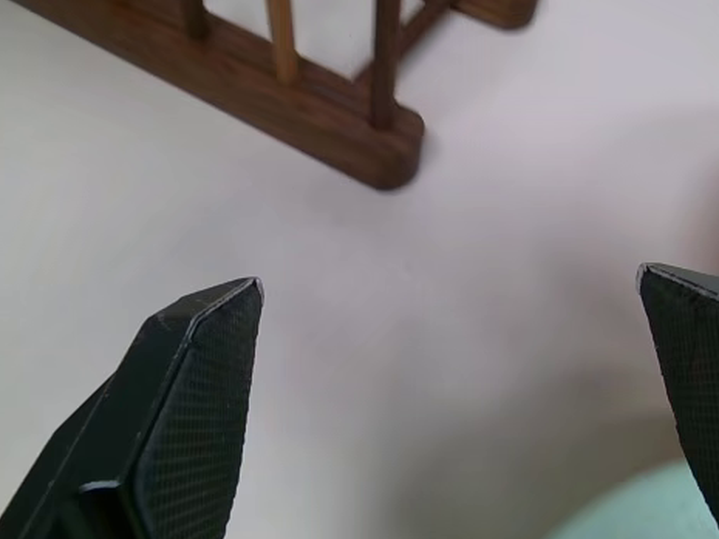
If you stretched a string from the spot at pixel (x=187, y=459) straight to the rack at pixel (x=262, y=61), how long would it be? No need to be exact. roughly 0.17 m
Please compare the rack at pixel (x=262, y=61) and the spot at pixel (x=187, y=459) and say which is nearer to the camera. the spot at pixel (x=187, y=459)
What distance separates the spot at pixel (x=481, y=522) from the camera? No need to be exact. roughly 0.15 m
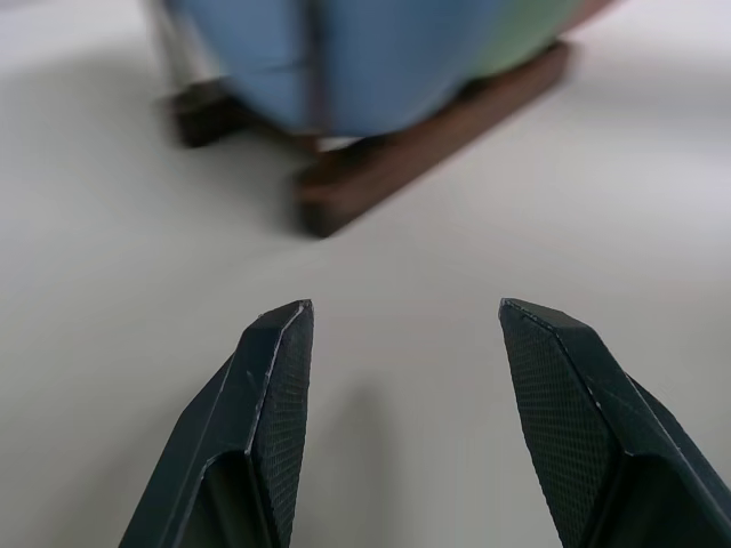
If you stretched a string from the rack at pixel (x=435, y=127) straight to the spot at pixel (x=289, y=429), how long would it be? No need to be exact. roughly 0.17 m
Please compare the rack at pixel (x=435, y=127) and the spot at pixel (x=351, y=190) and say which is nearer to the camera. the spot at pixel (x=351, y=190)
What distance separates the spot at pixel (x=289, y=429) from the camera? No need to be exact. roughly 0.08 m
